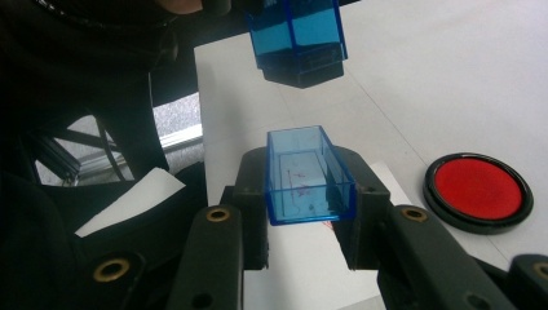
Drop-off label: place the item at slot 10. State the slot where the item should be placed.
The item should be placed at slot 10.
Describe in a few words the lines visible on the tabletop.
Thin, dark straight lines
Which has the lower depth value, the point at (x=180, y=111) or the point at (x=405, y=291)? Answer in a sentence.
Of the point at (x=180, y=111) and the point at (x=405, y=291), the camera is closer to the point at (x=405, y=291).
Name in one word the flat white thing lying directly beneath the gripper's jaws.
Paper
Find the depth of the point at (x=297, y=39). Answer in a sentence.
From where the picture was taken, the point at (x=297, y=39) is about 9.7 centimetres away.
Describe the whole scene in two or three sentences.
A black gripper holds a translucent blue plastic piece over a pale tabletop with white paper on it. Another translucent blue piece is near the top of the view, and a round red pad in a black case sits to the right. The left side is mostly dark, with a bit of grey floor showing.
